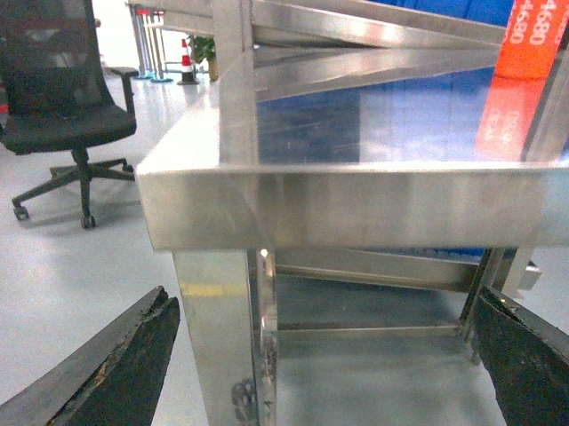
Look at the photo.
From the viewpoint of this photo, the surface at (140, 381) is 7.9 centimetres away.
The depth at the surface at (493, 256) is 86.8 centimetres.
Along the camera's viewing axis, the surface at (303, 29) is 63.6 centimetres out.
Seen from the camera, the surface at (249, 27) lies at a depth of 62.1 centimetres.
